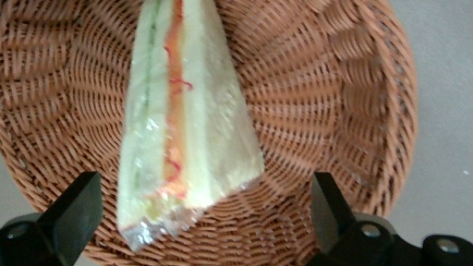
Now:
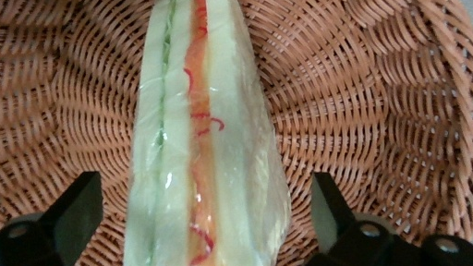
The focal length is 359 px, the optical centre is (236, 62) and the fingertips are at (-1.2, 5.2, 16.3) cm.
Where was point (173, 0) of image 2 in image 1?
out of view
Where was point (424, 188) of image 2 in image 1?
[368, 144]
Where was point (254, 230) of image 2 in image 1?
[211, 160]
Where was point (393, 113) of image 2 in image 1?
[345, 84]
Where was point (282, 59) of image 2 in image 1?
[250, 40]
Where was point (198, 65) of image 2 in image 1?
[174, 43]
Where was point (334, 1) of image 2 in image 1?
out of view
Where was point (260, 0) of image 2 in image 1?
out of view
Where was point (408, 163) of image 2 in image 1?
[357, 124]
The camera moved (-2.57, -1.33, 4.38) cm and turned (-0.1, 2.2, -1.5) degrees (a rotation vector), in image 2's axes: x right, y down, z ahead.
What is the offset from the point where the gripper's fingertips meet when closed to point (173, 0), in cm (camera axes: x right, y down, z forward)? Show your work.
Match in image 1: out of view, so can't triangulate
Depth ≈ 19.3 cm
Right of the camera = (x − centre x) × depth / focal length = (173 − 236) × 19.3 / 359 = -3.4 cm
Down from the camera = (y − centre y) × depth / focal length = (0 − 62) × 19.3 / 359 = -3.3 cm
Offset = (right, down, depth) − fingertips = (-3.4, -3.3, 19.3) − (-1.2, 5.2, 16.3) = (-2.2, -8.5, 3.0) cm
Is that point where the fingertips would close? no
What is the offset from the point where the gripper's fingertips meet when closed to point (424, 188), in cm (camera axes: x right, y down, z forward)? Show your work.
Match in image 1: (368, 144)
Lens distortion: small
Without the rotation = (368, 144) rotated by (0.1, -2.2, 1.5) degrees = (350, 145)
Parallax in x = 350 − 424 = -74 px
Pixels from centre = 350 − 236 = 114 px
Depth = (focal length × move right − pixels from centre × move ahead) / parallax = (359 × (-2.57) − 114 × 4.38) / (-74) = (-922.63 − 499.32) / (-74) = -1421.95 / (-74) = 19.2 cm
Right of the camera ≈ 10.2 cm
Down from the camera ≈ 6.8 cm
Offset = (right, down, depth) − fingertips = (10.2, 6.8, 19.2) − (-1.2, 5.2, 16.3) = (11.4, 1.6, 2.9) cm
Is that point where the fingertips would close? no
